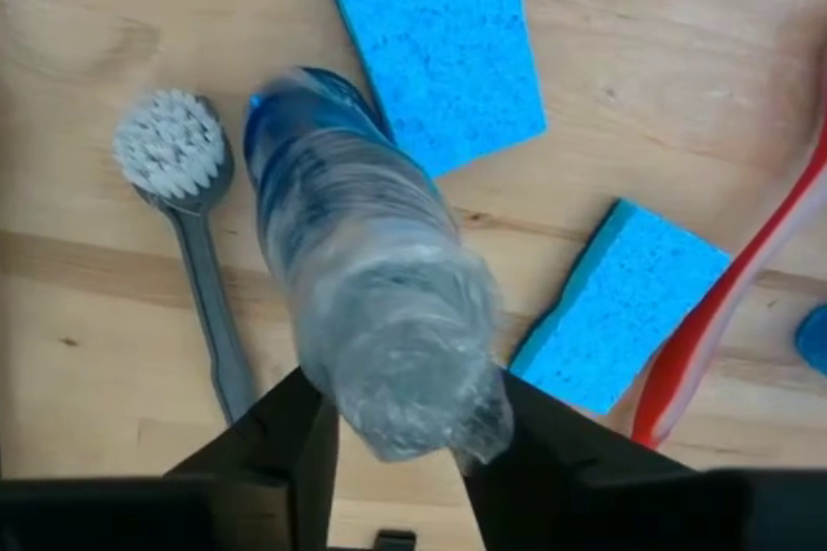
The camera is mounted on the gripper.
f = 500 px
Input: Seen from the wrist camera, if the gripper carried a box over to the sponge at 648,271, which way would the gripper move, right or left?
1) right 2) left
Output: 1
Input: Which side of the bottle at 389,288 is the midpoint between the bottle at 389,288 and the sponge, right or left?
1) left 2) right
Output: 2
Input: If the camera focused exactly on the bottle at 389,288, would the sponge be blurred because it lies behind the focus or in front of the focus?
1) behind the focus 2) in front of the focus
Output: 1
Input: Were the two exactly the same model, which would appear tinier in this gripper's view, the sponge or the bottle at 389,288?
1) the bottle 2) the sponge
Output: 2
